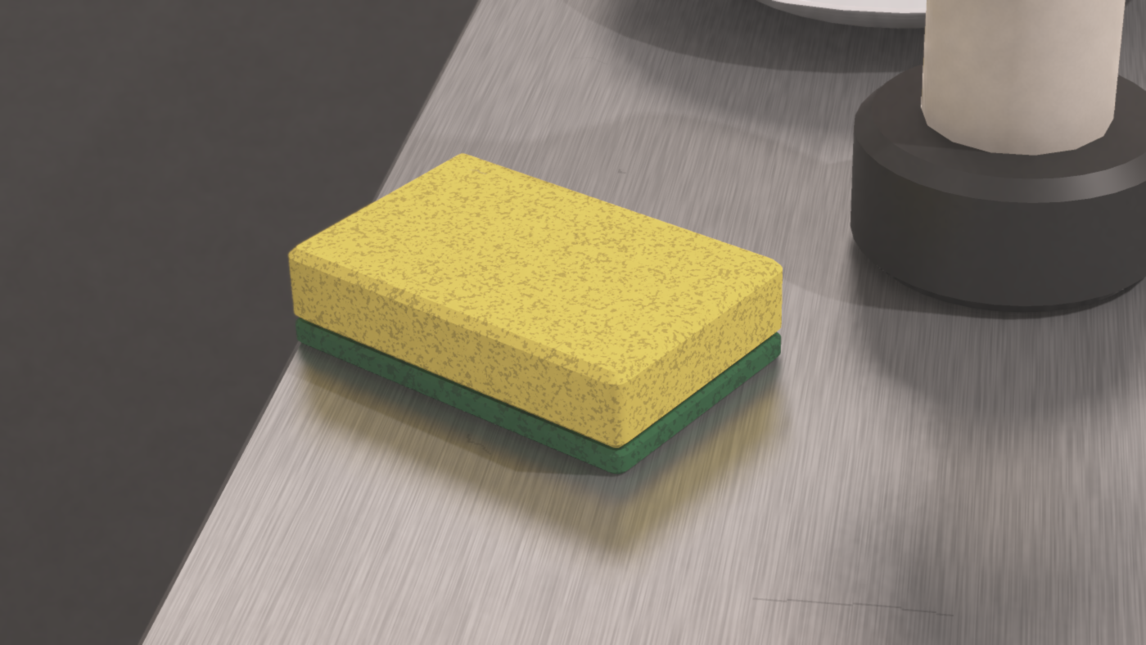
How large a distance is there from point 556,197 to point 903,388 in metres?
0.094

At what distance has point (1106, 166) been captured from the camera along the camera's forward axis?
1.771ft

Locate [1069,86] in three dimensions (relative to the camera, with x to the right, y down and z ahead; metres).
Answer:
(0.113, -0.054, 0.539)

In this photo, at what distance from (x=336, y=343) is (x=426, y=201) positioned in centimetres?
4.1

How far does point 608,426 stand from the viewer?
0.494 m

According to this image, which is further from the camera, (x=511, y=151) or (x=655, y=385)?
(x=511, y=151)

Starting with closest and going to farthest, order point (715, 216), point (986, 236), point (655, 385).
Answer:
point (655, 385), point (986, 236), point (715, 216)

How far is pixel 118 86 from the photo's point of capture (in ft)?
8.096

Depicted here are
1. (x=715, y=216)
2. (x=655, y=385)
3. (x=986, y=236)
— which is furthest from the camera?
(x=715, y=216)

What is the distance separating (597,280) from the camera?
52.2cm

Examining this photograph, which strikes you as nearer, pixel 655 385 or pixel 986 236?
pixel 655 385

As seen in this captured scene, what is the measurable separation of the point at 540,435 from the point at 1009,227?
0.392 feet

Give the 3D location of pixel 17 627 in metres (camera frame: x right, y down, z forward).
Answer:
(-0.395, 0.217, 1.684)

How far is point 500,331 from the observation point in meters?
0.505

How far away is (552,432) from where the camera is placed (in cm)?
50.6

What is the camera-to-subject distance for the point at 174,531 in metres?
1.780

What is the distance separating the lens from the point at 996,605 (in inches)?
18.05

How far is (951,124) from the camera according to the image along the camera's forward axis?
0.551 meters

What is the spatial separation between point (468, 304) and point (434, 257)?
0.075 ft

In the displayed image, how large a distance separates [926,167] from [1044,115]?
0.029 meters

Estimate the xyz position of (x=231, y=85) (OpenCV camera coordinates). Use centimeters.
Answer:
(-35.6, -24.7, 246.2)

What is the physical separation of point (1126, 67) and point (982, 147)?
138mm
